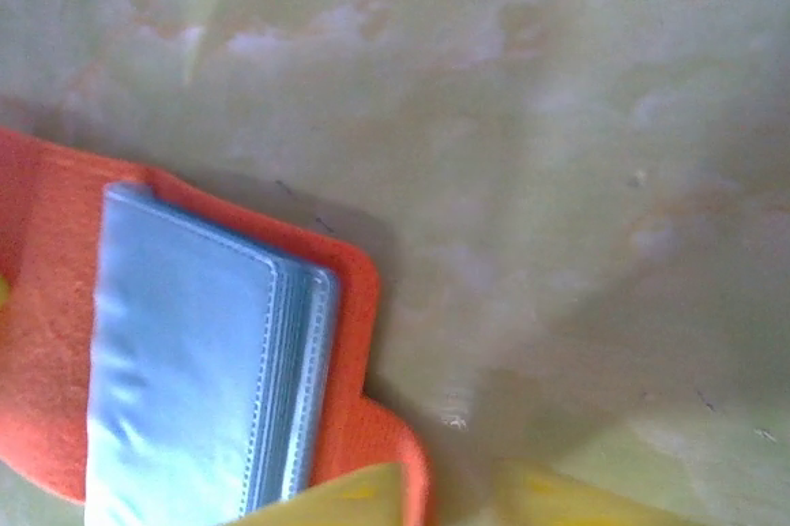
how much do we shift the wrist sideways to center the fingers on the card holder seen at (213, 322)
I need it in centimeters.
left by 4.7 cm

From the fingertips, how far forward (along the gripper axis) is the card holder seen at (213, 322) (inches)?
0.9 in

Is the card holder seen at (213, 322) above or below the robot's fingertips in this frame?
above

